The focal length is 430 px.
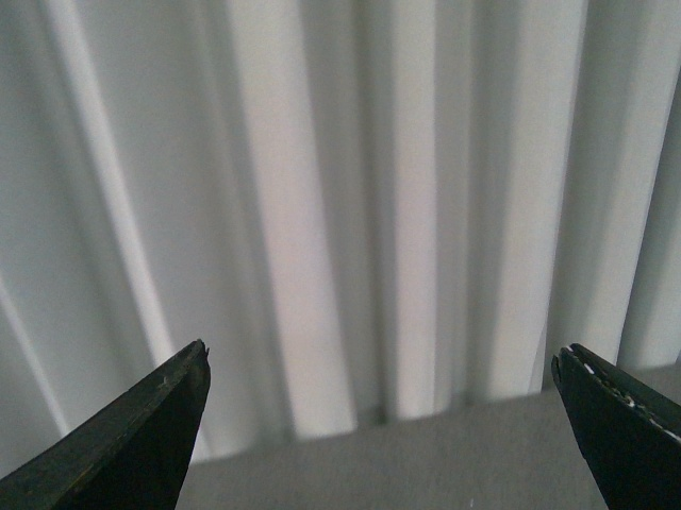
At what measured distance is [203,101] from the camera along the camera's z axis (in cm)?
43.4

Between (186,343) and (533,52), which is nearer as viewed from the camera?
(533,52)

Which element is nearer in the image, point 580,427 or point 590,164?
point 580,427

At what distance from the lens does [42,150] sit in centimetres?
42.7

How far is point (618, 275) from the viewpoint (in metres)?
0.569

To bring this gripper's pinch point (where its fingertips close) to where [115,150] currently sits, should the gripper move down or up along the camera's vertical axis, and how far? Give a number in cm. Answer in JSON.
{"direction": "up", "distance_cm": 12.9}

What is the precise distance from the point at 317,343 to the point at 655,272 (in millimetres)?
478

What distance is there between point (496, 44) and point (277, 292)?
0.371 m

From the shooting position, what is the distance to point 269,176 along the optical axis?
461mm

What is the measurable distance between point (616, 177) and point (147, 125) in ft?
1.780

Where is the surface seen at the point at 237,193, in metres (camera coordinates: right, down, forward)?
(-0.116, -0.075, 0.478)

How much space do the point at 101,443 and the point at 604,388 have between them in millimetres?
91

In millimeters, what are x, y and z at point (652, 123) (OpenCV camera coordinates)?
(359, -157, 482)

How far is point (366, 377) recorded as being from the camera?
1.974 feet

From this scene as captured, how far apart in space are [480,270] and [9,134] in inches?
21.82

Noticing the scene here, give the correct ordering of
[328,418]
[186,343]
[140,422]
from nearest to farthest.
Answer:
[140,422]
[186,343]
[328,418]

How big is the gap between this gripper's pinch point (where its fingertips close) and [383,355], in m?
0.509

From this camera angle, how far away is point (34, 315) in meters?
0.457

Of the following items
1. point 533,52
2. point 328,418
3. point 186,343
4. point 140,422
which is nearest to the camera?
point 140,422

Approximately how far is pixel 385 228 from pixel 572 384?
42.3cm

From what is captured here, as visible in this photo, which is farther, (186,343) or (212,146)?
(186,343)

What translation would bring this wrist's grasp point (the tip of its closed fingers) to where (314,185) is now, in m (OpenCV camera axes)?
(-0.037, -0.105, 0.368)

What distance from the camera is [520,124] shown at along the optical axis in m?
0.476

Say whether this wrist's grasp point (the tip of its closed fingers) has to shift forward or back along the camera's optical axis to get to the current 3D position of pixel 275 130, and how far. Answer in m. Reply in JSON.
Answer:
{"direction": "forward", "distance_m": 0.336}

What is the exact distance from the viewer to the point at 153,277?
46.4 cm

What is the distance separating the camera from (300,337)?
21.61 inches

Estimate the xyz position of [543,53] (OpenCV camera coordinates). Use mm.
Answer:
(210, -215, 436)
